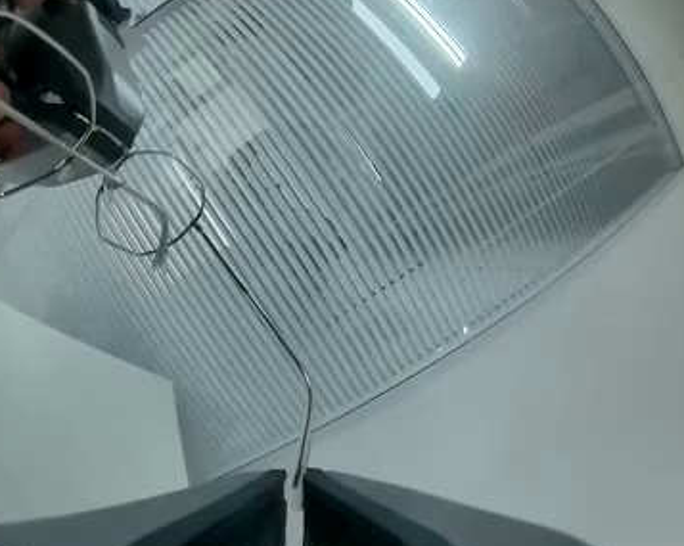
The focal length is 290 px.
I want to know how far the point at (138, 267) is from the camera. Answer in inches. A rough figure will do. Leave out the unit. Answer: 20
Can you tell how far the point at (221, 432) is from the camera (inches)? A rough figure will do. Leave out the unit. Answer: 22
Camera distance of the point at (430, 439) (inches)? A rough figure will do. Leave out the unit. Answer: 20
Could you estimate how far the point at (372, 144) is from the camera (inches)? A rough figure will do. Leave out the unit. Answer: 22
